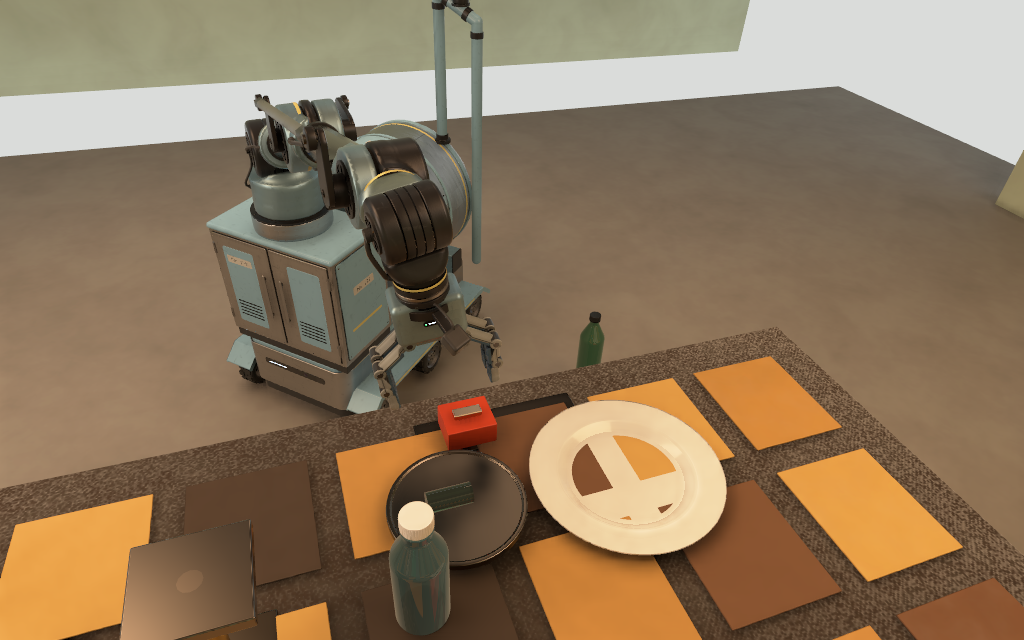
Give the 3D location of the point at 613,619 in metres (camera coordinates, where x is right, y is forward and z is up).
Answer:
(0.111, 0.723, -0.328)

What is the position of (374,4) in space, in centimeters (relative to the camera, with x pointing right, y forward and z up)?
(-92.1, 441.6, 211.3)

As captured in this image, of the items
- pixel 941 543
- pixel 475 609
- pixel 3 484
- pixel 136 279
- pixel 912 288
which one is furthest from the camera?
pixel 912 288

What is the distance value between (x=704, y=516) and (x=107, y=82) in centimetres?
469.2

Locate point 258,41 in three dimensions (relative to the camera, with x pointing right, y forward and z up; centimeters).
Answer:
(-165.8, 431.4, 182.2)

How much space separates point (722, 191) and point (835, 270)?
30.86 inches

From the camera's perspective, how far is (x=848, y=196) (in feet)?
11.087

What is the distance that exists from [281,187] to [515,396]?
35.19 inches

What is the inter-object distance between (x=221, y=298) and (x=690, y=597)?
2.172m

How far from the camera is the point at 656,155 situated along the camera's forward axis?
3.705 meters

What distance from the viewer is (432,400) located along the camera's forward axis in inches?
39.00

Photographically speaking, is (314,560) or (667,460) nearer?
(314,560)

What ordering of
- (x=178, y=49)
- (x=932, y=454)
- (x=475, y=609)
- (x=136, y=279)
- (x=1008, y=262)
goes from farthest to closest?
1. (x=178, y=49)
2. (x=1008, y=262)
3. (x=136, y=279)
4. (x=932, y=454)
5. (x=475, y=609)

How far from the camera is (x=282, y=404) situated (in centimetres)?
203.0

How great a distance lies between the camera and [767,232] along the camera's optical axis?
9.965 ft

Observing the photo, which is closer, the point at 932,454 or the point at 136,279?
the point at 932,454

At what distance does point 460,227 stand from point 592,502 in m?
1.444

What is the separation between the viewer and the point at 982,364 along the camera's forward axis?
2.326 meters

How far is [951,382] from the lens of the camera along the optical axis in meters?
2.242

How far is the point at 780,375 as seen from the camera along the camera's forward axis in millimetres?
1061

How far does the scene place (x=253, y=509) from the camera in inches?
32.18

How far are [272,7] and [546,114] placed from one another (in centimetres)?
189.2
